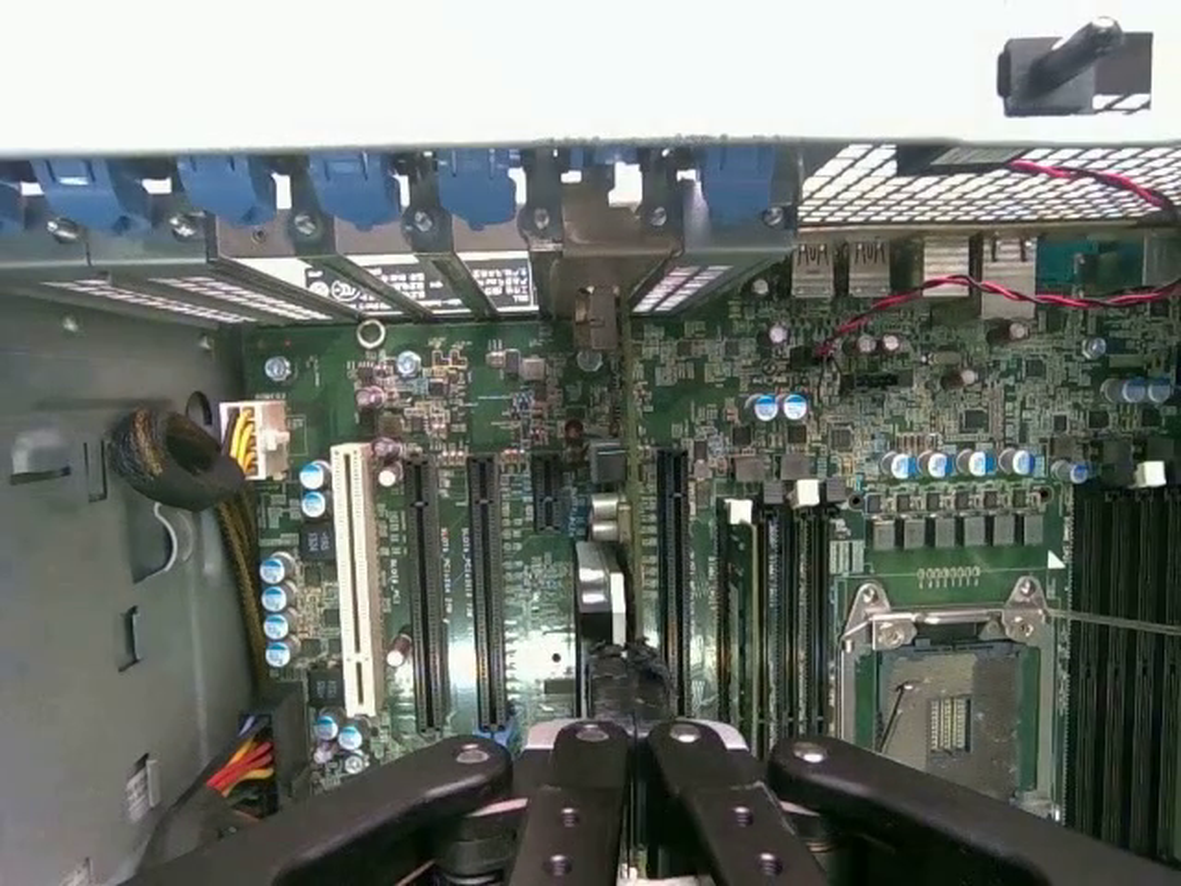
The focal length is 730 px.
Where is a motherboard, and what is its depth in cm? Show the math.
Pixel: (835, 525)
Edges: (258, 507), (1079, 539)
Span in the image = √((1079 - 258)² + (539 - 507)²) = 822 px
Actual span ≈ 27.6 cm
Distance from the camera = focal length × actual span / span in the image = 730 × 27.6 / 822 = 24.5 cm
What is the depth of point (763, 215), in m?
0.127
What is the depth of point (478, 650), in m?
0.240
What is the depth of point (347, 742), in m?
0.238
